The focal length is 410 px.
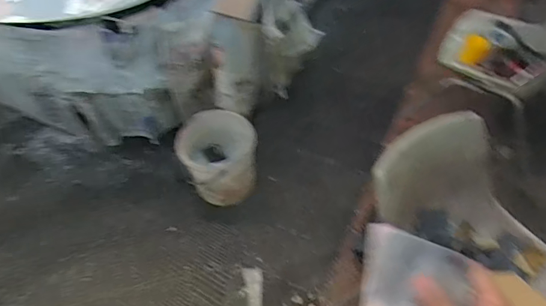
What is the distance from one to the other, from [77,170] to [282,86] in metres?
1.043

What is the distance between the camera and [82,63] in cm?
151.0

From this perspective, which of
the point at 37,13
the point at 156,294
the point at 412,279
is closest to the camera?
the point at 412,279

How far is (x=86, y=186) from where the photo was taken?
183.5cm

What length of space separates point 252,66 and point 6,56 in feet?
3.177

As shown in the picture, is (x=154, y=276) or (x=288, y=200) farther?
(x=288, y=200)

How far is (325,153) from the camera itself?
1.898m

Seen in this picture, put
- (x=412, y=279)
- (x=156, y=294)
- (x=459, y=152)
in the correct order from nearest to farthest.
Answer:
(x=412, y=279)
(x=459, y=152)
(x=156, y=294)

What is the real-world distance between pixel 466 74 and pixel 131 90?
138.3 cm

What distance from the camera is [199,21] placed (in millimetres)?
1512

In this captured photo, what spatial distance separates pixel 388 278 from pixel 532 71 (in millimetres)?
1637

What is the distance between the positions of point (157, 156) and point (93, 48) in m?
0.496

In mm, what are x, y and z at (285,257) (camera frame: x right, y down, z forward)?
(50, 406, 1582)

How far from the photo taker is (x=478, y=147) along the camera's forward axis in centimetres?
110.3

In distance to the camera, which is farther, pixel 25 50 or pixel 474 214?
pixel 25 50

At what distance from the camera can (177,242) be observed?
1632mm

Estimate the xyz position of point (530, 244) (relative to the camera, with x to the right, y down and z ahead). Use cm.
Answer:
(70.9, 25.2, 111.8)

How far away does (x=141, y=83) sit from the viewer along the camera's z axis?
156.6 centimetres

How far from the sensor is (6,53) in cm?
153.9

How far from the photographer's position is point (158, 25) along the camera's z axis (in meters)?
1.484

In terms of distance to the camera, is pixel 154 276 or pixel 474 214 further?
pixel 154 276

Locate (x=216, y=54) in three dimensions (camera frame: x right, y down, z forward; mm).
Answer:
(-220, -386, 1587)

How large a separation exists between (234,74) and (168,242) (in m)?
0.780
